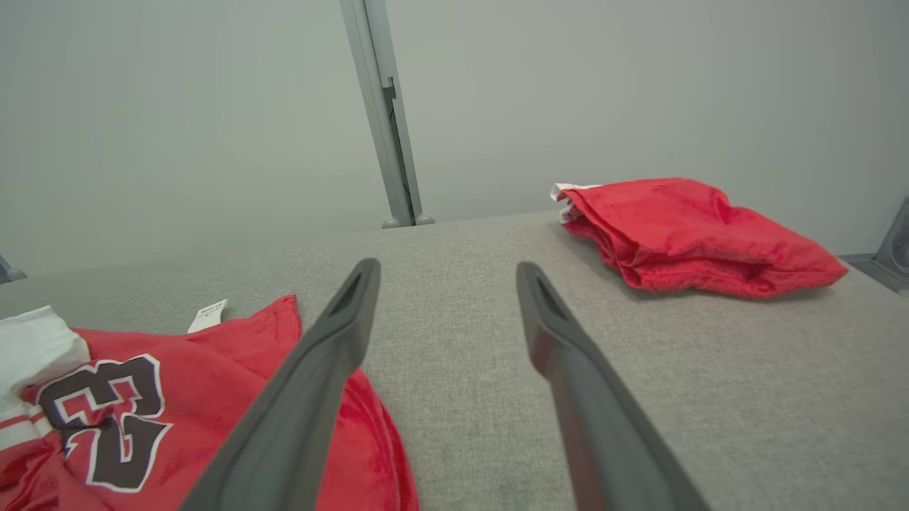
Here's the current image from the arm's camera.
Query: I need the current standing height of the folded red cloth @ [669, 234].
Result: In this pose, the height of the folded red cloth @ [669, 234] is 0.047 meters.
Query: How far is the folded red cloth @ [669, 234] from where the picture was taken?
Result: From the viewpoint of this photo, the folded red cloth @ [669, 234] is 0.241 meters away.
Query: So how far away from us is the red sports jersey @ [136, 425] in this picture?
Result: The red sports jersey @ [136, 425] has a depth from the camera of 0.181 meters.
